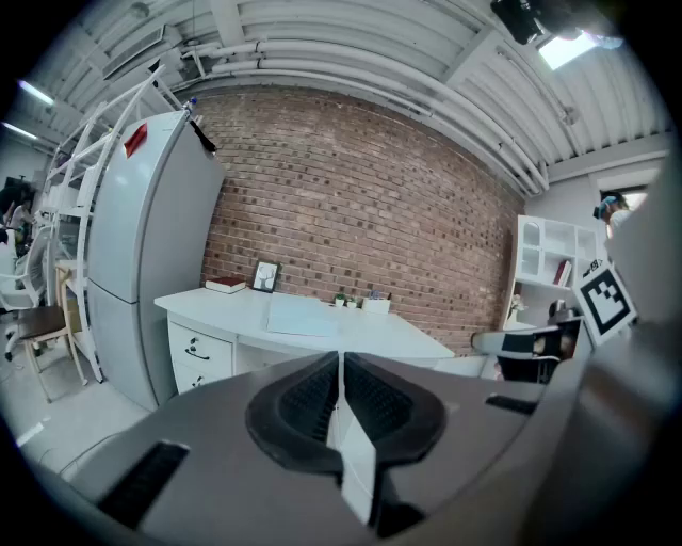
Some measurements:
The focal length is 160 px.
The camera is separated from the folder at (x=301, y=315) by 55.8 cm.
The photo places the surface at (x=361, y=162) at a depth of 109.2 cm.
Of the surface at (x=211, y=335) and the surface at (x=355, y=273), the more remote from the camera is the surface at (x=355, y=273).
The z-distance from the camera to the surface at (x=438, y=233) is 122.2 cm.
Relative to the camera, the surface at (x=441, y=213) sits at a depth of 121.9 cm.
